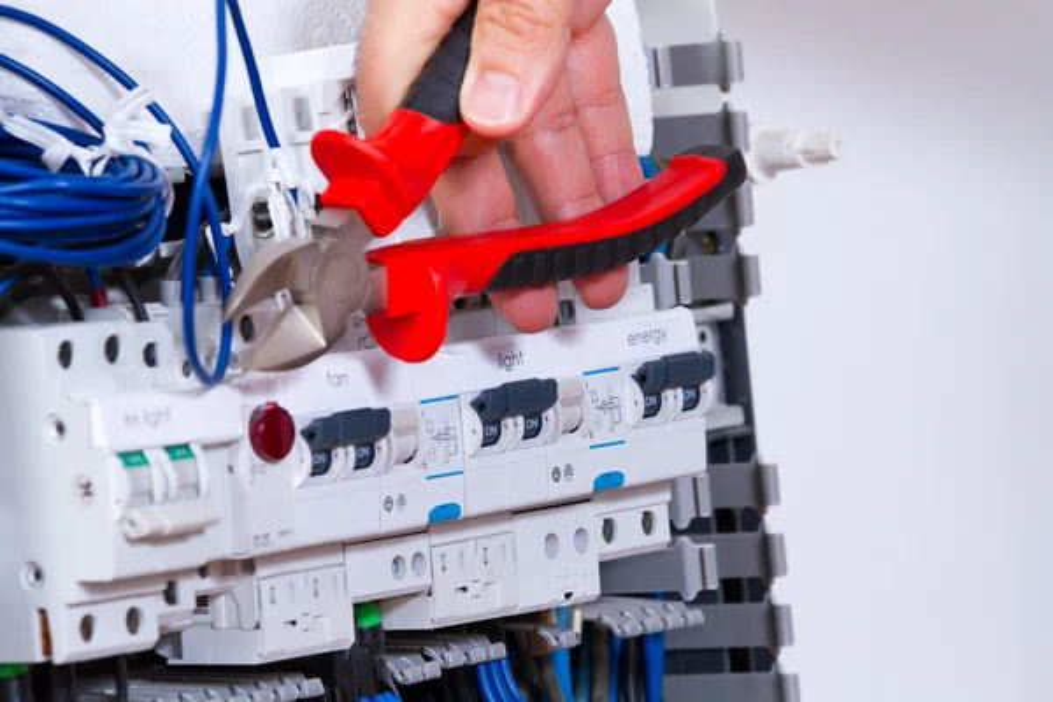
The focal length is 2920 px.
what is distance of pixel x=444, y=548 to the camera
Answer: About 36.3 in.
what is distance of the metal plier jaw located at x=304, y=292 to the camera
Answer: About 31.8 in.
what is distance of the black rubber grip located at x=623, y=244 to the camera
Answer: About 36.2 in.
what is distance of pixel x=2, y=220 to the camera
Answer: About 31.3 in.
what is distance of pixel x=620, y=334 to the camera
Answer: About 38.0 in.
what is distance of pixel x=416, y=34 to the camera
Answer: About 34.8 in.
